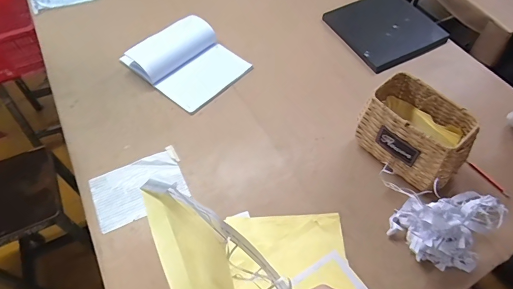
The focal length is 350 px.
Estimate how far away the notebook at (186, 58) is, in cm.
107.3
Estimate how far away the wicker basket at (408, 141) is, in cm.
87.6
